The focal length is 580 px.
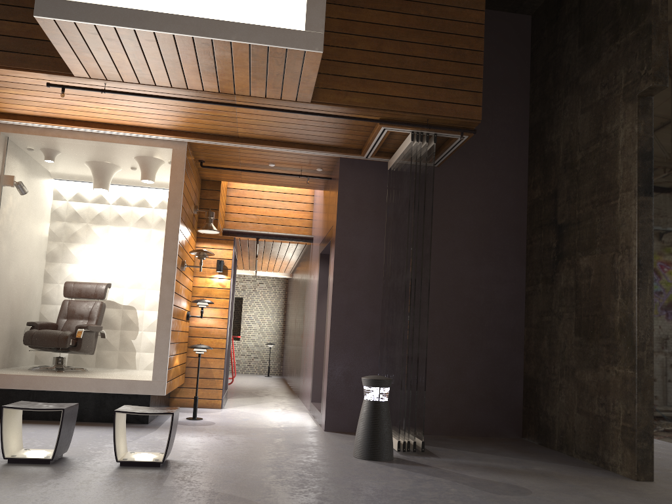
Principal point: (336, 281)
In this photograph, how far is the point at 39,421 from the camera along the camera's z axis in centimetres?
587

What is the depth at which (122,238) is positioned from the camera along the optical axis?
25.1ft

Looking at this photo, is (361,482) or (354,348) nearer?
(361,482)

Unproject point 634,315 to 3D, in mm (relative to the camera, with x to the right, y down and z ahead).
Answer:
(2462, 282, 4788)

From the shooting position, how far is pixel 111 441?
16.6ft

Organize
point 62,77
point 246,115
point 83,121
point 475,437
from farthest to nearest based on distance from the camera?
point 475,437
point 83,121
point 246,115
point 62,77

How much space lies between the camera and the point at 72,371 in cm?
665

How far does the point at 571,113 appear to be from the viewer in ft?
19.7

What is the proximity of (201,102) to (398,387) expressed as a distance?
3104 millimetres

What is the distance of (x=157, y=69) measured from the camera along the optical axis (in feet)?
15.3

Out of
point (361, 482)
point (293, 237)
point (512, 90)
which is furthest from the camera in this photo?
point (293, 237)

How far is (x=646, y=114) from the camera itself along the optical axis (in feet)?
16.2

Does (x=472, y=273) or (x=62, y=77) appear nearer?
(x=62, y=77)

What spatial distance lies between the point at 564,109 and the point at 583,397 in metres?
3.00

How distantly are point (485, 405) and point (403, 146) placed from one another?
9.94 feet

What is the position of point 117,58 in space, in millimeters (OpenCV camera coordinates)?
(-1707, -1734, 4533)

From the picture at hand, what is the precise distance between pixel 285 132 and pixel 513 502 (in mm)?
4030

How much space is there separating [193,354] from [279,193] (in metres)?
3.15

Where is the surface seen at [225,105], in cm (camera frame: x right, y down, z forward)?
(-98, -155, 514)

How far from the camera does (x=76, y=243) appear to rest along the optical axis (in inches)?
299

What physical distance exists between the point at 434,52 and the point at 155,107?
266 cm

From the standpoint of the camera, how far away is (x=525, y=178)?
691 cm

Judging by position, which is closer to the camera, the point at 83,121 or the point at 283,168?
the point at 83,121
